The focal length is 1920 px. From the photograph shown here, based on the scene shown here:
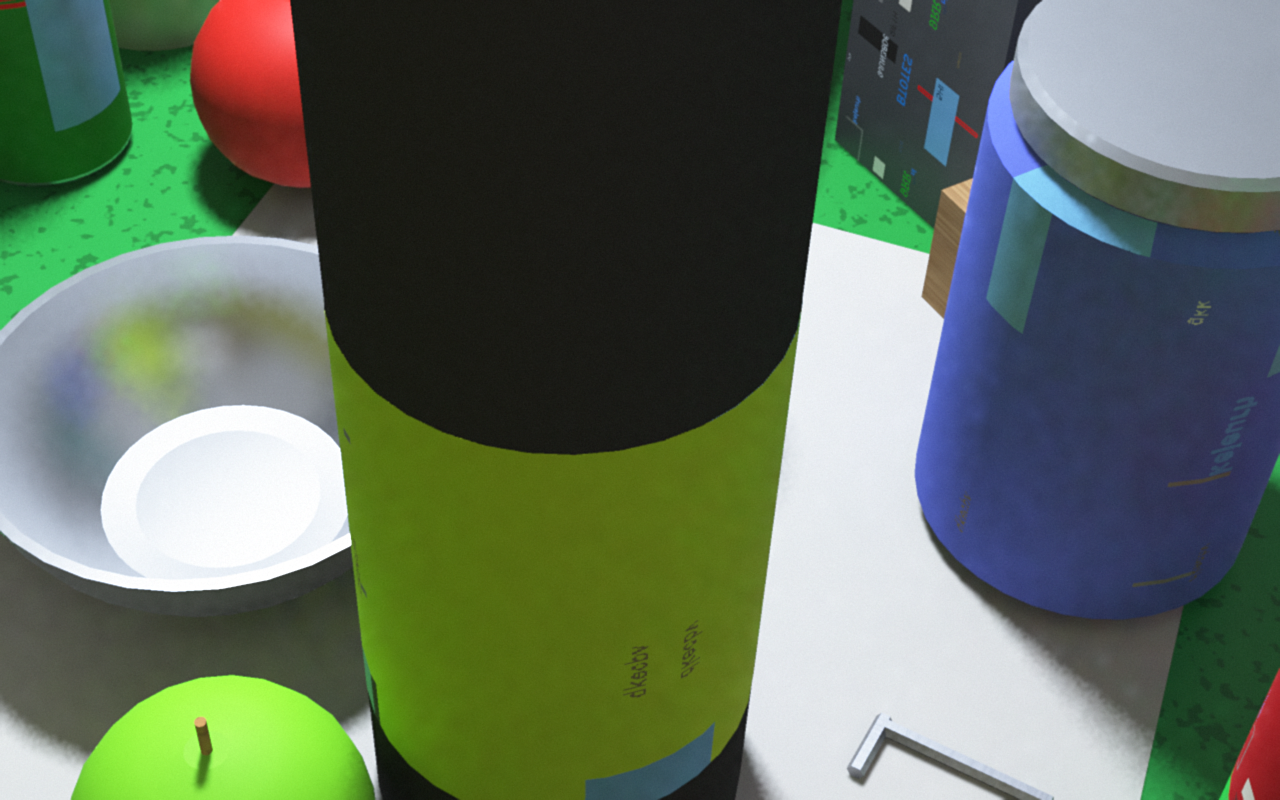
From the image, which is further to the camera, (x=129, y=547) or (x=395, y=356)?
(x=129, y=547)

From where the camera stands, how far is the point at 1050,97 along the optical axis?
0.411m

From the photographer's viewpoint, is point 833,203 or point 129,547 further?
point 833,203

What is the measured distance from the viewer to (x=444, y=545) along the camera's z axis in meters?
0.348

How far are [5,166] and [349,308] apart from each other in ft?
1.027

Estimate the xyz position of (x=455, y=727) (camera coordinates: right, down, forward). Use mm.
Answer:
(-37, 66, 389)

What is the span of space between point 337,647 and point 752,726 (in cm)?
10.6

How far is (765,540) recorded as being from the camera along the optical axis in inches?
15.07

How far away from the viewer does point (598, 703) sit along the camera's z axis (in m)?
0.376

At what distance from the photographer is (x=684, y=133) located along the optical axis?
0.915 feet

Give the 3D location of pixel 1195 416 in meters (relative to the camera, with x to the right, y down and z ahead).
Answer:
(0.127, 0.004, 0.437)

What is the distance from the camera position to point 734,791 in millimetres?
452

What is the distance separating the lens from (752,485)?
1.168 feet

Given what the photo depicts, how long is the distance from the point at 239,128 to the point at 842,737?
0.256 metres

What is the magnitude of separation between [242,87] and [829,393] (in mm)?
194

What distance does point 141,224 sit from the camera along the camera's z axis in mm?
593

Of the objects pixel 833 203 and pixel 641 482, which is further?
pixel 833 203
